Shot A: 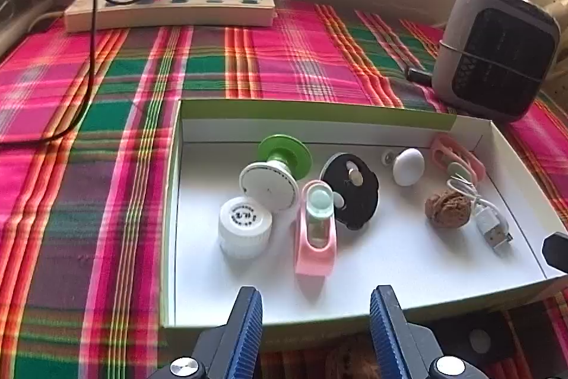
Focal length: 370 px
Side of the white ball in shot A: right.
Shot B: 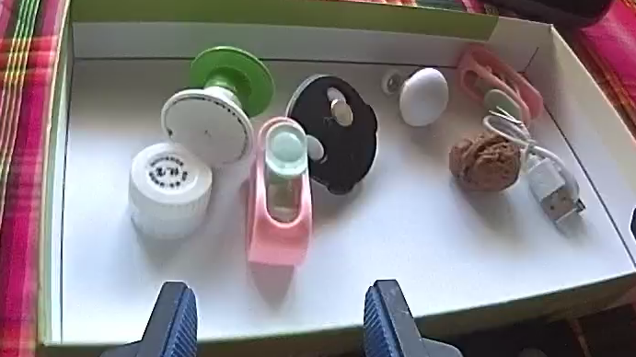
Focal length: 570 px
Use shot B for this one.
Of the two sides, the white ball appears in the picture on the right.
